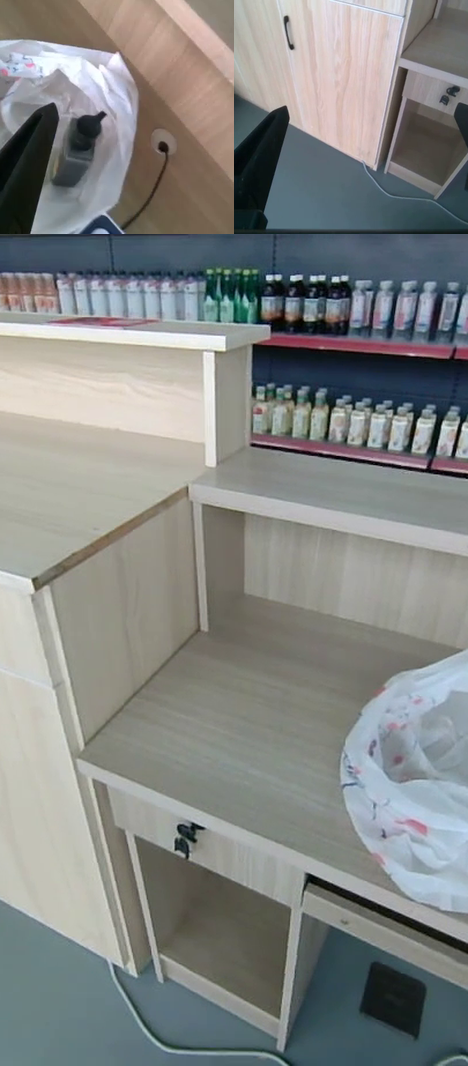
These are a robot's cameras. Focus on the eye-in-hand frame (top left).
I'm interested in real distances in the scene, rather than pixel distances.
Going straight from pixel (154,111) to pixel (10,185) covers 0.497 m.
The vector from pixel (132,188) to pixel (172,59) has a length of 0.259 m.
The vector from pixel (179,179) to pixel (21,208) has a length of 0.455 m.
Depth comparison of pixel (10,185) and pixel (132,188): the farther is pixel (132,188).
